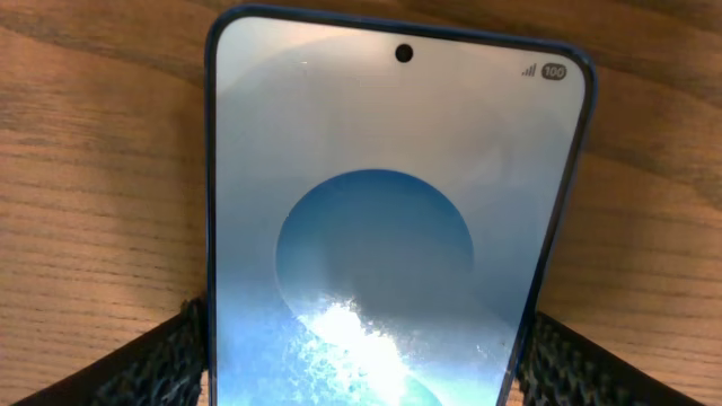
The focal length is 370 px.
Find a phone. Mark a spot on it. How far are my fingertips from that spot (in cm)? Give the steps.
Where the fingertips would meet: at (360, 333), depth: about 9.5 cm
Phone: at (397, 128), depth: about 7.7 cm
Ahead = object depth - fingertip depth = 7.7 - 9.5 = -1.8 cm
Right of the fingertips: about 0.8 cm
Down from the fingertips: about -5.0 cm
Distance = sqrt(ahead^2 + right^2 + down^2) = sqrt((-1.8)^2 + 0.8^2 + (-5.0)^2) = 5.4 cm
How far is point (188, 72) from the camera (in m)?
0.077
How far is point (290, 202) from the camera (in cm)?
8.1
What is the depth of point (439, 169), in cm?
8.0
